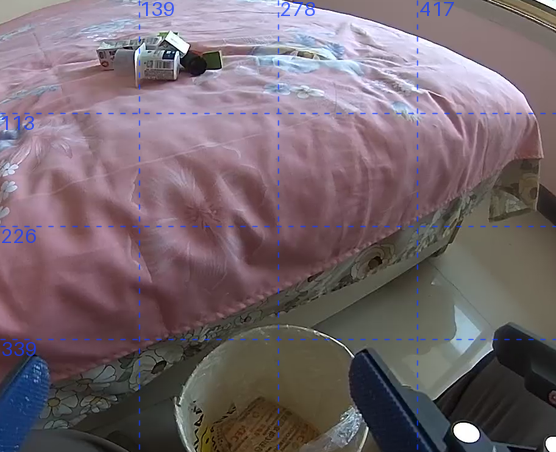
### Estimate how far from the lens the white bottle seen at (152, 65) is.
Approximately 51.4 cm.

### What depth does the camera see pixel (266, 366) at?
56.1 cm, roughly.

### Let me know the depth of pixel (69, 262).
Somewhere near 28.3 cm.

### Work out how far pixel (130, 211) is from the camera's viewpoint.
About 32.0 cm.

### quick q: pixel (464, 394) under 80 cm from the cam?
Yes

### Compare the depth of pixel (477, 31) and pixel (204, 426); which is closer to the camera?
Pixel (204, 426) is in front.

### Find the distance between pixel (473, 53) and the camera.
129.9 cm, roughly.

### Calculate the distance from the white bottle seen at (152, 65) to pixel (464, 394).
I'd say 61.8 cm.

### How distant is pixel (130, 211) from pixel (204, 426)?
34.4 cm

